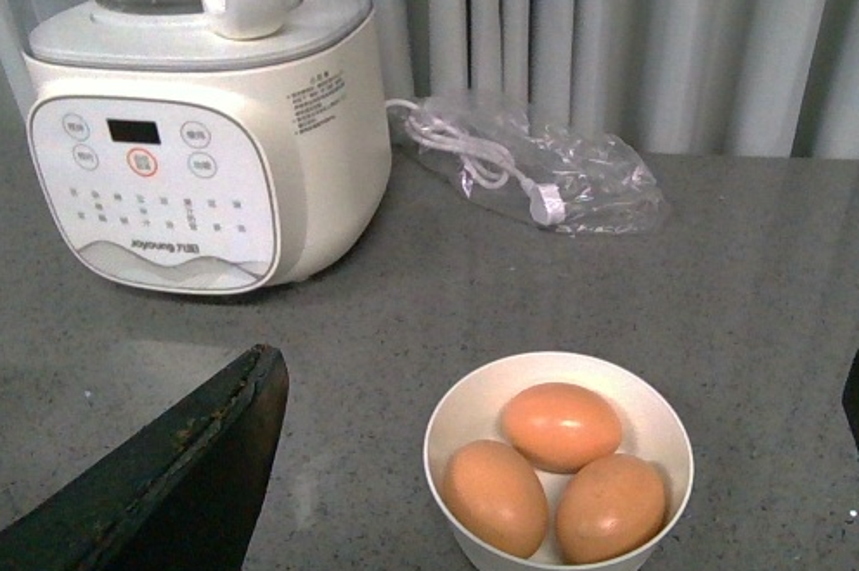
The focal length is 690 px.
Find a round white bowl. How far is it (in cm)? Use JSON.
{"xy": [468, 412], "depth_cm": 33.7}
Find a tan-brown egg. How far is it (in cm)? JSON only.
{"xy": [490, 490], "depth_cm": 28.8}
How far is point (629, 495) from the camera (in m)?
0.28
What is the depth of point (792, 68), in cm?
62.8
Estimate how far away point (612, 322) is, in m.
0.45
